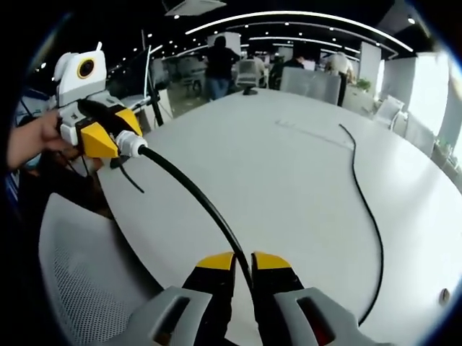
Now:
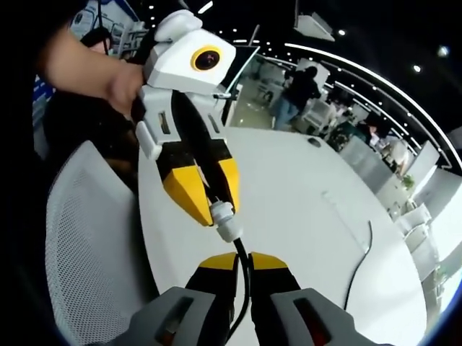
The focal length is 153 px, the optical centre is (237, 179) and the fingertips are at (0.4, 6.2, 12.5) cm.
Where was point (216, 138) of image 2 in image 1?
[112, 105]
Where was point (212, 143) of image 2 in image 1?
[109, 108]
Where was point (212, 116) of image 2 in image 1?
[108, 98]
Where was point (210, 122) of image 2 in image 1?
[107, 101]
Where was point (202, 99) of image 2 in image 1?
[98, 94]
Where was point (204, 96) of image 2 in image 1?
[99, 92]
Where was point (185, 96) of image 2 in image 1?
[87, 99]
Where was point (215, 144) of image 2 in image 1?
[112, 108]
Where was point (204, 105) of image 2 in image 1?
[101, 96]
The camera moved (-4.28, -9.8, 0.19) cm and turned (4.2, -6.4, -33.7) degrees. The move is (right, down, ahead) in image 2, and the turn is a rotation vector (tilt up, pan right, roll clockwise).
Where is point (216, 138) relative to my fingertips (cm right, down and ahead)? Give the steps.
Match in image 1: (112, 105)
Lens distortion: too large to triangulate
Depth ≈ 13.6 cm
Right of the camera ≈ -1.9 cm
Down from the camera ≈ -3.8 cm
From the fingertips = (right, down, depth) − fingertips = (-1.9, -3.8, 13.6) − (0.4, 6.2, 12.5) = (-2.3, -10.0, 1.1) cm
Between the fingers? no
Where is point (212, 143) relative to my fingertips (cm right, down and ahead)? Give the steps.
Match in image 1: (109, 108)
Lens distortion: too large to triangulate
Depth ≈ 13.1 cm
Right of the camera = (x − centre x) × depth ÷ focal length = (212 − 237) × 13.1 ÷ 153 = -2.1 cm
Down from the camera = (y − centre y) × depth ÷ focal length = (143 − 179) × 13.1 ÷ 153 = -3.1 cm
From the fingertips = (right, down, depth) − fingertips = (-2.1, -3.1, 13.1) − (0.4, 6.2, 12.5) = (-2.5, -9.3, 0.6) cm
Between the fingers? no
